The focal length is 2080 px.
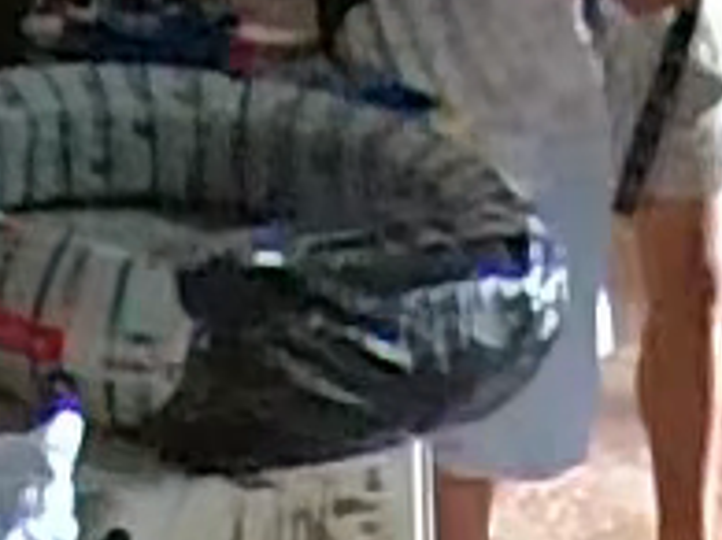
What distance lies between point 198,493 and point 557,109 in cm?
88.2

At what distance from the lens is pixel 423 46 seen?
6.265ft

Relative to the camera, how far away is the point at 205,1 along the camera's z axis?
8.122ft

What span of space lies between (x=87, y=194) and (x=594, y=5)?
1.908ft

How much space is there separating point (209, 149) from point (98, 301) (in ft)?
1.411

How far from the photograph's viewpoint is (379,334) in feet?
4.206

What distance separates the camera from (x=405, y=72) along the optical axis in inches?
77.06

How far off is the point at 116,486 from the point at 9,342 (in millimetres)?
124

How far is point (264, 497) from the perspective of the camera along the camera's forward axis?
123.6 cm

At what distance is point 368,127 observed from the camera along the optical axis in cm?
153.7

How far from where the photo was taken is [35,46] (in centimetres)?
191.4

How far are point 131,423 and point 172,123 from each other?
0.463 metres

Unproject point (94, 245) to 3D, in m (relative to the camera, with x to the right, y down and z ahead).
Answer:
(-0.168, -0.015, 1.298)

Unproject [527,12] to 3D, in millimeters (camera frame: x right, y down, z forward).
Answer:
(148, -230, 1873)

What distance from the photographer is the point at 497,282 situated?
1.330m

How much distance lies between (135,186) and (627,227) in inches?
42.99

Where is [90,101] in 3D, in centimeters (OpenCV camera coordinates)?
(-20.3, -12.7, 155.2)

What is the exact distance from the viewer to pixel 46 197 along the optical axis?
1613 millimetres
